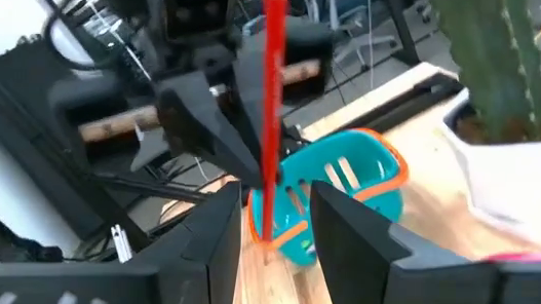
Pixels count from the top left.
Q: fingertips to the white pot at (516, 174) under 5.5 inches? Write 1 for yes and 0 for no.
A: 0
